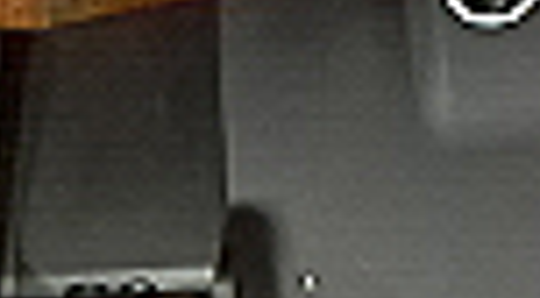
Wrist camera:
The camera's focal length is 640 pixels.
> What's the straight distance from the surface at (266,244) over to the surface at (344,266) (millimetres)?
50 mm
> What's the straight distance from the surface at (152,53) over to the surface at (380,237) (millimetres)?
236 mm
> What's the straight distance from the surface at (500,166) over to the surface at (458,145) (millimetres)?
27 mm
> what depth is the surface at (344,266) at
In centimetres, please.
40.1 cm
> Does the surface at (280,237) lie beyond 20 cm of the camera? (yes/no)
yes
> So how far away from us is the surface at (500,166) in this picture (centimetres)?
40.7 cm
